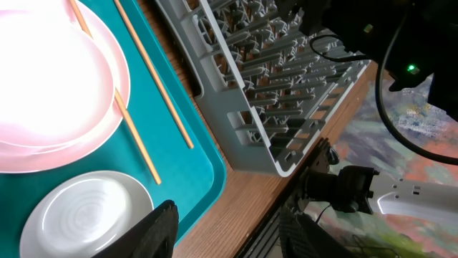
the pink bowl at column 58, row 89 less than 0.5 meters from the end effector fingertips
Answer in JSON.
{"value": true}
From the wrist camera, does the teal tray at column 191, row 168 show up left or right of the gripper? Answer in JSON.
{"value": "left"}
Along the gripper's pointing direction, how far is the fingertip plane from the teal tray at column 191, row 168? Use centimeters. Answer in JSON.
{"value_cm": 22.8}
